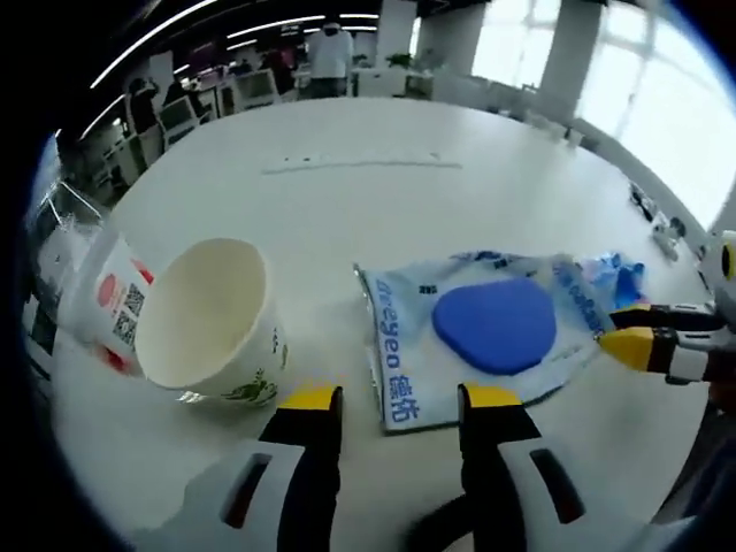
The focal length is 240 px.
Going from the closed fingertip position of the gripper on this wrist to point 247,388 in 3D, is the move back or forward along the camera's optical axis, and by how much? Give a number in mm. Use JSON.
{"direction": "back", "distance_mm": 39}

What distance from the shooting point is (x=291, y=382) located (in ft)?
0.441

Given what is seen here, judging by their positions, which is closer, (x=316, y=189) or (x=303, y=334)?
(x=303, y=334)

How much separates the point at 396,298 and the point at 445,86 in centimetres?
191.9

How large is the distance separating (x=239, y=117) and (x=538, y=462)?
2.956 ft

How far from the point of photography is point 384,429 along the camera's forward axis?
0.124 m

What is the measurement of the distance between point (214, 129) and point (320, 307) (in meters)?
0.728

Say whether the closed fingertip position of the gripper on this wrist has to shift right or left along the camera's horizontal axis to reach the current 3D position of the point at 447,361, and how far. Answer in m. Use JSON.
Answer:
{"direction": "right", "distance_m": 0.037}

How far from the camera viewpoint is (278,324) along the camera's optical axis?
0.101 meters

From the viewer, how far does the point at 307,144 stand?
34.6 centimetres

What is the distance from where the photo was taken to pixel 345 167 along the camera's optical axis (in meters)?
0.297

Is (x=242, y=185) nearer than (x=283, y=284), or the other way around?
(x=283, y=284)

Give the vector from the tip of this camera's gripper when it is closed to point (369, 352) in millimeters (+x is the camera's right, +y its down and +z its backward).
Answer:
(-11, -11, -14)

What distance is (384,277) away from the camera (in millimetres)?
166

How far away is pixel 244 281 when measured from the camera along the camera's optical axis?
10.1 cm

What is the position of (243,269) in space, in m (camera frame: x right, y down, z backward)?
(-0.068, -0.007, -0.097)

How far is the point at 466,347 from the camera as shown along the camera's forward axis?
14.9 centimetres

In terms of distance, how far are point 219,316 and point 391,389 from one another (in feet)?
0.354

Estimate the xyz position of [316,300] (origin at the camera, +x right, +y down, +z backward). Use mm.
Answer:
(-55, 12, -172)

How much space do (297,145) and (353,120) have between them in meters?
0.182

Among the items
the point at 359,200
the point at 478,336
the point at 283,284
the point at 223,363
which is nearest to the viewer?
the point at 223,363

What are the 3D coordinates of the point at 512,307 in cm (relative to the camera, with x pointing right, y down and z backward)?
(9.2, 1.8, -17.2)

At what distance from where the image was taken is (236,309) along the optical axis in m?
0.117

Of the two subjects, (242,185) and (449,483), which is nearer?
(449,483)

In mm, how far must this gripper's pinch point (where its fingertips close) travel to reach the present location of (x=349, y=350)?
39

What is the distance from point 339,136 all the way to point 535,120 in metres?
1.749

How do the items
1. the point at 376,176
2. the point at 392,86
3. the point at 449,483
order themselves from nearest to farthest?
the point at 449,483 → the point at 376,176 → the point at 392,86
